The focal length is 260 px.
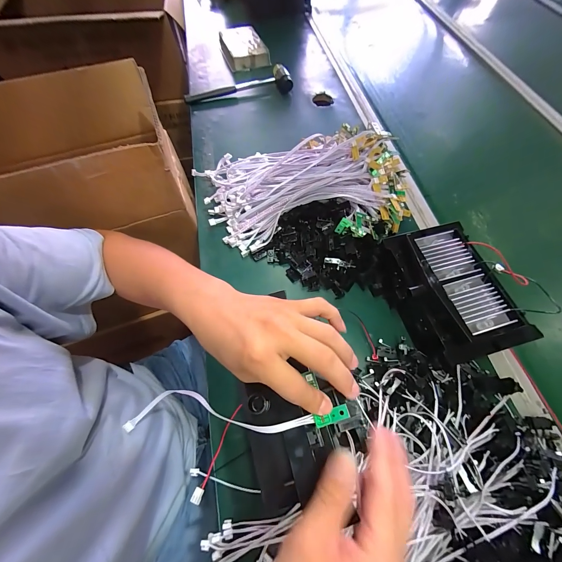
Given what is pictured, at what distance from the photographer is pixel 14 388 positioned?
202mm

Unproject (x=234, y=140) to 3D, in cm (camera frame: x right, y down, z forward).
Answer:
(-10.5, -31.9, 58.9)

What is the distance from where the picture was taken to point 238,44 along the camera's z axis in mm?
757

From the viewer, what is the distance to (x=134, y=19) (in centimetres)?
74.8

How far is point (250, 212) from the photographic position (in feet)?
1.49

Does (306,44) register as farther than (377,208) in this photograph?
Yes

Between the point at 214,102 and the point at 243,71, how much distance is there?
0.15 m

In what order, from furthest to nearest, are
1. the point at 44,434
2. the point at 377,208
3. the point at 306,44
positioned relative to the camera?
the point at 306,44 → the point at 377,208 → the point at 44,434

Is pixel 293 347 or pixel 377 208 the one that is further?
pixel 377 208

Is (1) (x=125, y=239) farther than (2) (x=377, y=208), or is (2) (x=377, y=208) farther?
(2) (x=377, y=208)

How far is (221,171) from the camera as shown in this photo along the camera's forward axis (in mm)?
498

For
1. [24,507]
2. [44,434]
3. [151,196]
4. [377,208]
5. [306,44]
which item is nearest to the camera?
[24,507]

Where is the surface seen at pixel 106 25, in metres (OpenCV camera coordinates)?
(-0.521, -0.765, 0.776)

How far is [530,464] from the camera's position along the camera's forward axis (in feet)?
0.94

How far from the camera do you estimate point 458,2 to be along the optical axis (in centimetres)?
130.2

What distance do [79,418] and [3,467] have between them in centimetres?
6.9

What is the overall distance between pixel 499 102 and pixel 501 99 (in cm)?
1.0

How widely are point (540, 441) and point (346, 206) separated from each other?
0.41 m

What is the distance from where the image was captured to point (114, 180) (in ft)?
1.16

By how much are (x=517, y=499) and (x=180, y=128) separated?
146.5 cm

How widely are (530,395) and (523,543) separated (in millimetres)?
166

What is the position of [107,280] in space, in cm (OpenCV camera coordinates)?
(-20.5, -0.1, 31.4)

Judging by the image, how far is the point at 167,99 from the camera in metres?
1.04
